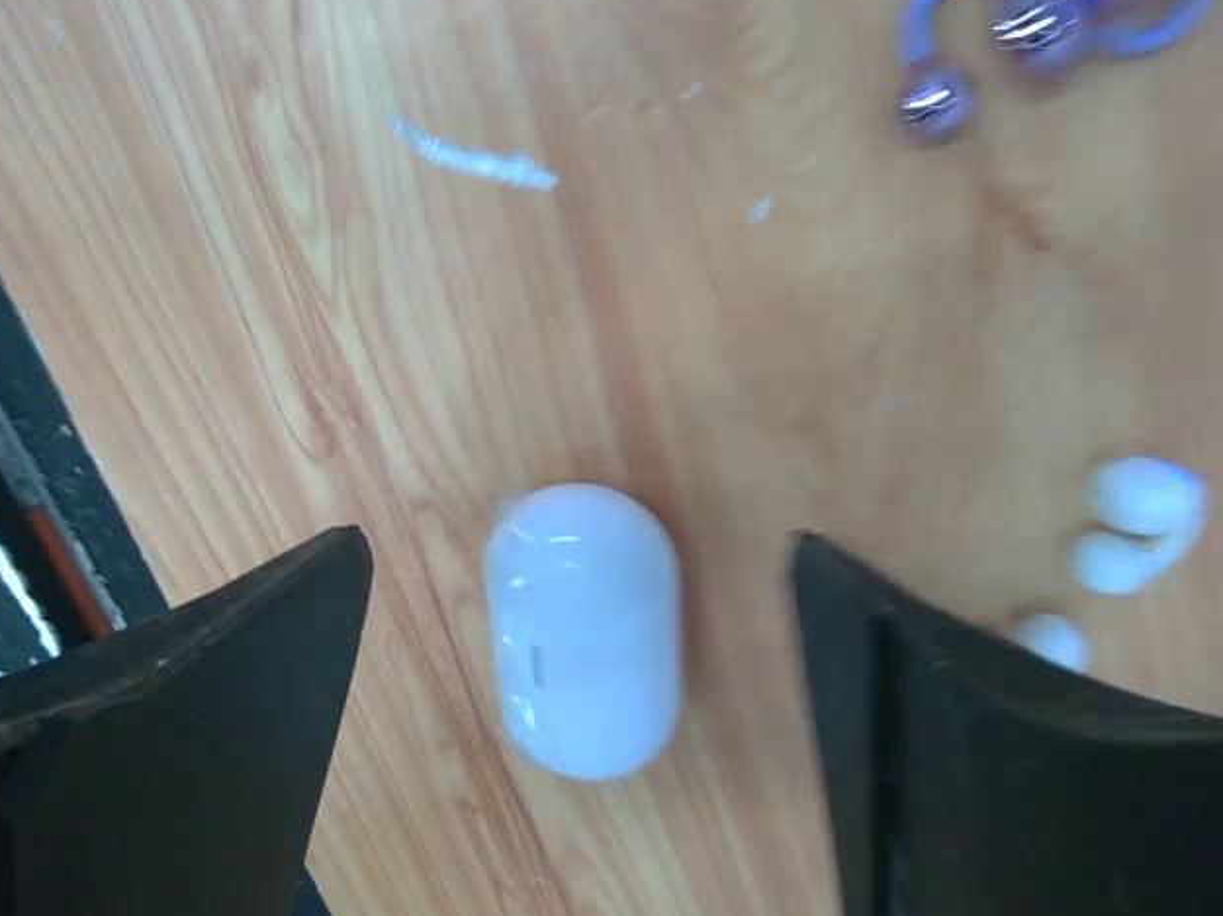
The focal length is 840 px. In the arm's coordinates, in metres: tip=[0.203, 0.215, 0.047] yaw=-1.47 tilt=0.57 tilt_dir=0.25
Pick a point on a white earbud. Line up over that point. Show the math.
White earbud: at (1145, 496)
Where the gripper would land: (581, 524)
Gap right in the image ≈ 0.106 m
Gap up in the image ≈ 0.006 m
Image right, in the arm's axes = (cos(yaw), sin(yaw)) = (cos(-1.47), sin(-1.47)) = (0.101, -0.995)
Image up, in the arm's axes = (-sin(yaw), cos(yaw)) = (0.995, 0.101)
Move = gap right · image right + gap up · image up = 0.106 · (0.101, -0.995) + 0.006 · (0.995, 0.101) = (0.017, -0.105) m
Goal = tip + move = (0.203, 0.215) + (0.017, -0.105) = (0.220, 0.110) m
Distance to move = √(0.017² + (-0.105)²) = 0.106 m
Lined up before the move (within 0.02 m)? 0.106 ≥ 0.02, so no
